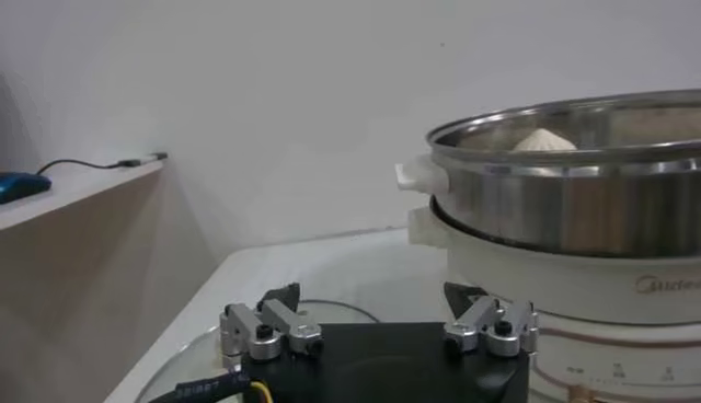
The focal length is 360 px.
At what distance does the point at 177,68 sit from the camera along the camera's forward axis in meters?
0.644

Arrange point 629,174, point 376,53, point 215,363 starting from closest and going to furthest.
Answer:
point 629,174
point 215,363
point 376,53

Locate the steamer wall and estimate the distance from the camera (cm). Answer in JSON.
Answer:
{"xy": [571, 196], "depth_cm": 23.0}

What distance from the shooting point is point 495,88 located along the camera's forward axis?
2.053 feet

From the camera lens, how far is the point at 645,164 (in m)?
0.209

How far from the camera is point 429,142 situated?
0.334 metres

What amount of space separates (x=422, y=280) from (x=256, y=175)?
37.7 cm

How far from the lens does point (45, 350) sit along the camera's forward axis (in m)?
0.866

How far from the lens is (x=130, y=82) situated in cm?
65.6

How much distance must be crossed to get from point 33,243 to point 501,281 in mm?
946

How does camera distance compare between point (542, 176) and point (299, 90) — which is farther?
point (299, 90)

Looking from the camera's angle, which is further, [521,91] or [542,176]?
[521,91]

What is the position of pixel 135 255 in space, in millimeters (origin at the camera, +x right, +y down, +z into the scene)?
(-472, 109, 770)

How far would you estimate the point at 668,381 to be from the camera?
24.5 centimetres

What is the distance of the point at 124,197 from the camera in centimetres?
72.7

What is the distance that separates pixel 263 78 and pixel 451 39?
0.333 metres

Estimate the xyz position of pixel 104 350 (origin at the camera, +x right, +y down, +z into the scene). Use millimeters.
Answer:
(-601, 352, 858)

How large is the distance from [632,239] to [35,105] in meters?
0.928
